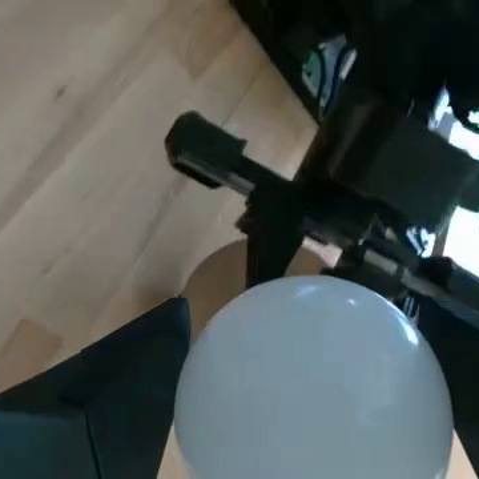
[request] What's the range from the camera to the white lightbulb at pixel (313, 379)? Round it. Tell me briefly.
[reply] 9 centimeters or so.
